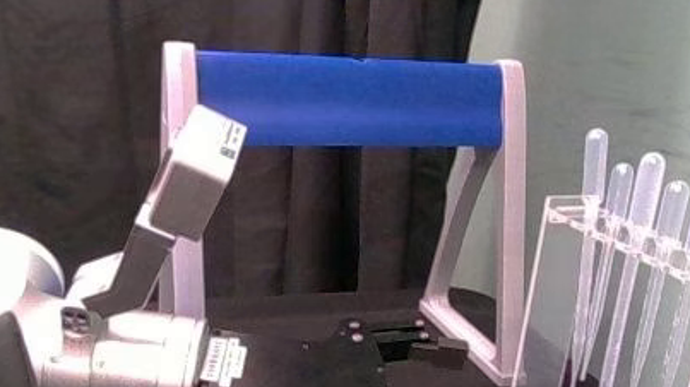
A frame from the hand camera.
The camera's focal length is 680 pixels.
From the camera, how far is the blue padded bar at [293, 100] (cm)? Round it. Its depth is about 51cm.
What gripper opening do I need for the blue padded bar at [293, 100] (cm)? Round it. 7cm
